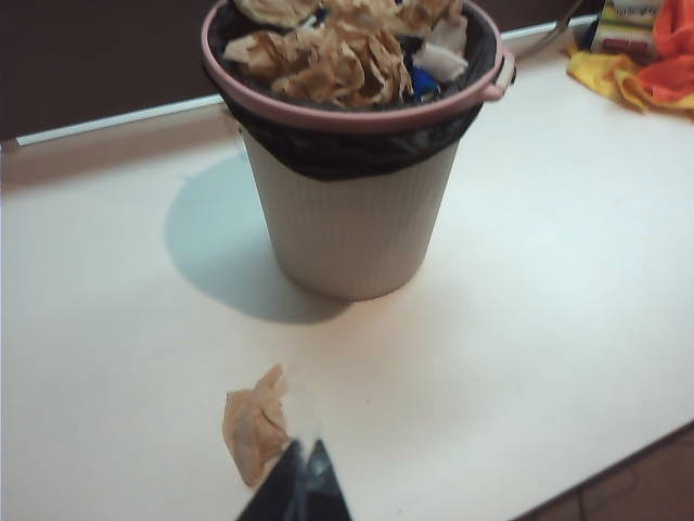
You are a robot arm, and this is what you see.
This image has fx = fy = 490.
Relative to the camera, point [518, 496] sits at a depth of 42.8 cm.
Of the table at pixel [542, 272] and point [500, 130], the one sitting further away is point [500, 130].
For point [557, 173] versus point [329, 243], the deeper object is point [557, 173].
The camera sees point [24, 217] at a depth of 63.4 cm.
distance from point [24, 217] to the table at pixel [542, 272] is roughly 65.4 cm
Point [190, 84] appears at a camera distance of 75.7 cm.
